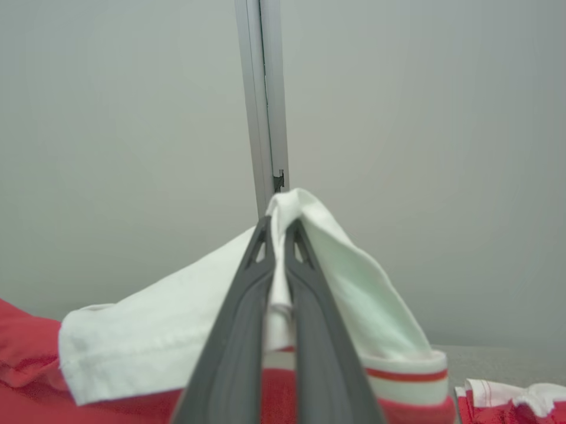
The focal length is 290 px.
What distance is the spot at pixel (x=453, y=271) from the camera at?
The estimated depth of the spot at pixel (x=453, y=271) from the camera is 56.2 cm.

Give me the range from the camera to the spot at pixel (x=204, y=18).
The camera sees the spot at pixel (x=204, y=18) at a depth of 46.8 cm.

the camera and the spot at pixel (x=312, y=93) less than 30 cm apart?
Nope

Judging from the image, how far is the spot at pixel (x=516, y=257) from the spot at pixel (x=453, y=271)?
The distance from the spot at pixel (x=516, y=257) to the spot at pixel (x=453, y=271) is 11.1 cm.

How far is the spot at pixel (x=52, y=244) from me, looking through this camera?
The spot at pixel (x=52, y=244) sits 72.4 cm from the camera.

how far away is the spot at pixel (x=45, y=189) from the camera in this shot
Along the camera's viewing axis, the spot at pixel (x=45, y=189) is 66.1 cm out.

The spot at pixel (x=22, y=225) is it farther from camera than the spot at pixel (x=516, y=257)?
Yep

